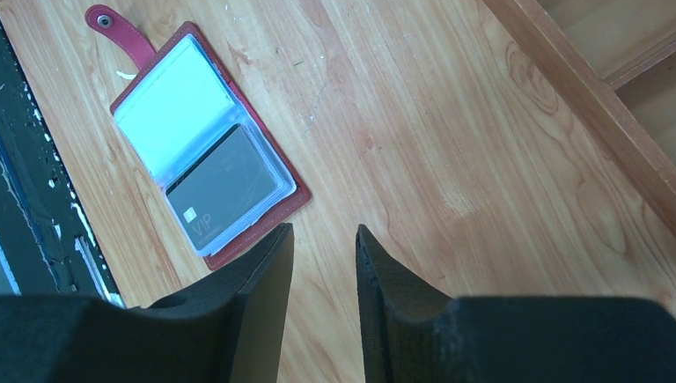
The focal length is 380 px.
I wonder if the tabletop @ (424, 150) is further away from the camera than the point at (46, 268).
No.
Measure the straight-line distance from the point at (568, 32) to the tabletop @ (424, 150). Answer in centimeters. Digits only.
10
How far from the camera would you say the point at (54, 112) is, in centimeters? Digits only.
33
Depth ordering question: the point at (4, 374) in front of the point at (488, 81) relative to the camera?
Yes.
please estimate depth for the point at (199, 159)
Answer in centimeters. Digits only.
27
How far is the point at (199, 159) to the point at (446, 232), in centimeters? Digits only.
18
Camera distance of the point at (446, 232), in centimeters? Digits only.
24
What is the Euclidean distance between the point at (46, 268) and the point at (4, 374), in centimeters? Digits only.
42
